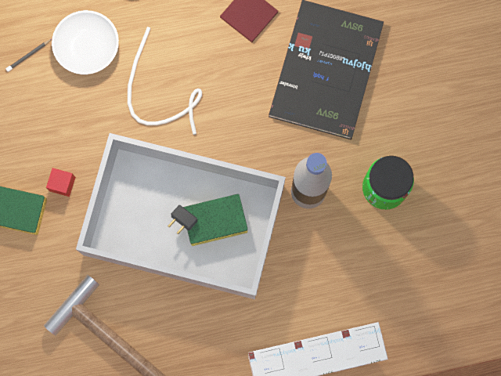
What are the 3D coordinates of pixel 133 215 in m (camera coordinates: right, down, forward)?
(-0.199, 0.046, 1.787)

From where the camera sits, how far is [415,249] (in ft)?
5.835

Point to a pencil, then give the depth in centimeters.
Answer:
[27, 56], 183.6 centimeters

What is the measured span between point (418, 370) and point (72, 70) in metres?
0.772

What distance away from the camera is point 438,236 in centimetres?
178.2

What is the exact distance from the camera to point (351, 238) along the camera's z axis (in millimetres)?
1782

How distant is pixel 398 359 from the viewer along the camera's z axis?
5.721 ft

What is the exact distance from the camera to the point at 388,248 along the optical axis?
5.835 feet

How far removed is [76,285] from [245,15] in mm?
552

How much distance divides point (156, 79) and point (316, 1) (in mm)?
314

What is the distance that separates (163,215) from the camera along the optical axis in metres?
1.786

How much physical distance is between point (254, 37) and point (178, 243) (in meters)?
0.383

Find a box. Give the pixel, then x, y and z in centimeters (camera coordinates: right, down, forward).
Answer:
(321, 353), at (9.9, 23.2, 147.3)

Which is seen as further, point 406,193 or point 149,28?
point 149,28

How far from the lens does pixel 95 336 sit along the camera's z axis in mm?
1751

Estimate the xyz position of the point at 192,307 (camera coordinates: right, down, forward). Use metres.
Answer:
(-0.098, 0.200, 1.760)

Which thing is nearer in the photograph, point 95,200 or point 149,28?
point 95,200

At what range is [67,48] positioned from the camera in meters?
1.839
